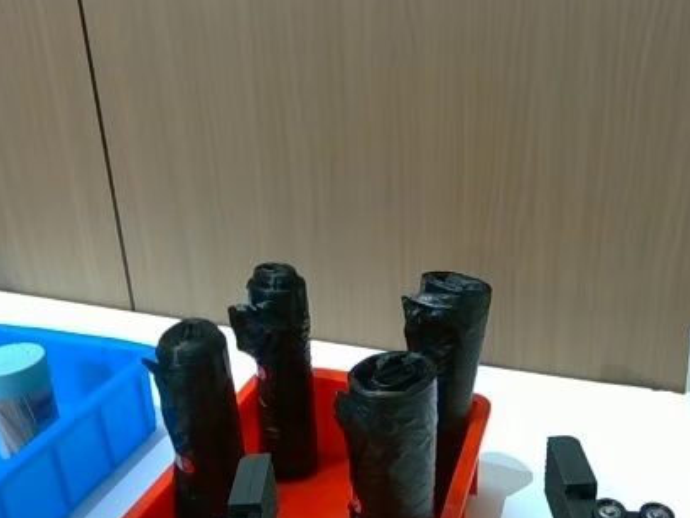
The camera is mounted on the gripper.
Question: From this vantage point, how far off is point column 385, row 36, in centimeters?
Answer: 56.1 centimeters

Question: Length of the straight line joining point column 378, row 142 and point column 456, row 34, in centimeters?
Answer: 11.7 centimeters

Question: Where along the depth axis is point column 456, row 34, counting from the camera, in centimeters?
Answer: 53.8 centimeters

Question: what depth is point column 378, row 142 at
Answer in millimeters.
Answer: 599 millimeters

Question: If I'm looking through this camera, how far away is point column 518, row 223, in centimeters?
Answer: 57.4 centimeters

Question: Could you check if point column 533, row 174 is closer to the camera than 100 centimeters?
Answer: yes

